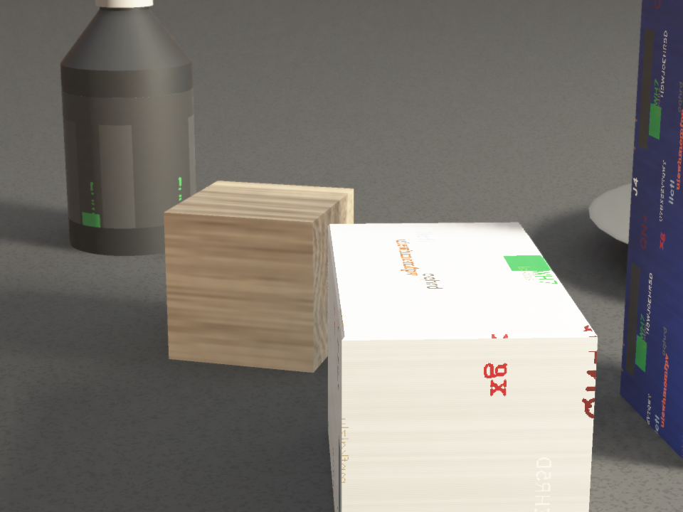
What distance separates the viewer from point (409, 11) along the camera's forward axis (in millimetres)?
2073

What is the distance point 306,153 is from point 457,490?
647mm

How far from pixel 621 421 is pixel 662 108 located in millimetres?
116

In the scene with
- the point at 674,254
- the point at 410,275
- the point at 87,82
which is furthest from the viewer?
the point at 87,82

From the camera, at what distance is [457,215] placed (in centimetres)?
82.0

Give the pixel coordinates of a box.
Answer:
[454, 372]

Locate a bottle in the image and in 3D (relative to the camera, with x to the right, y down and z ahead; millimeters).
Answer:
(126, 130), at (-111, -65, 713)

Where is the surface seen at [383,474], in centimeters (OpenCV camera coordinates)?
(1.1, 5.9, 37.0)

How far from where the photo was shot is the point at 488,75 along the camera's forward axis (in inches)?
55.31

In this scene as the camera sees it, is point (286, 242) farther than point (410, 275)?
Yes

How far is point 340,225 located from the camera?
0.477 meters

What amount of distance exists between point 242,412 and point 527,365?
17.8 centimetres

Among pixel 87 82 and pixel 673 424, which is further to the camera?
pixel 87 82

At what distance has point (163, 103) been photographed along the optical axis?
0.718m

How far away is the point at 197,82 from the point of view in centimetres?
135.6

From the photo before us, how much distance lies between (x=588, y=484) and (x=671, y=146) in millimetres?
147

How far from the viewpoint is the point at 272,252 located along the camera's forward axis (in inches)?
21.64

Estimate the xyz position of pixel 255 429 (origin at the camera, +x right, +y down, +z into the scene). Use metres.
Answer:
(-0.031, 0.063, 0.501)

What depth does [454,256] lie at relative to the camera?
0.437 metres
